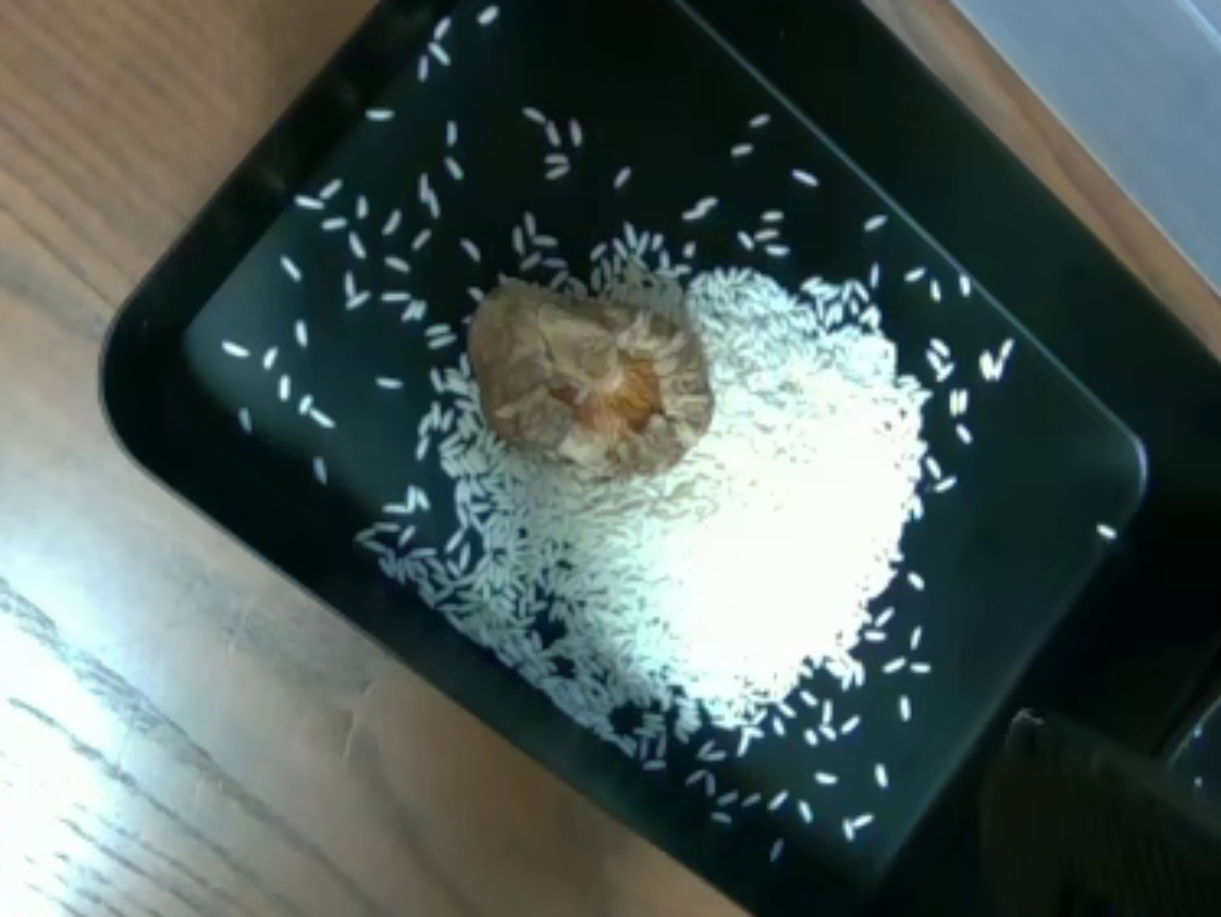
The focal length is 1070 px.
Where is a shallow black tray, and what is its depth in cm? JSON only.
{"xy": [697, 37], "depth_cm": 28.1}
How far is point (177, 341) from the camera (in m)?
0.25
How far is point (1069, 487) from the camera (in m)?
0.32
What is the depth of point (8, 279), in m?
0.25
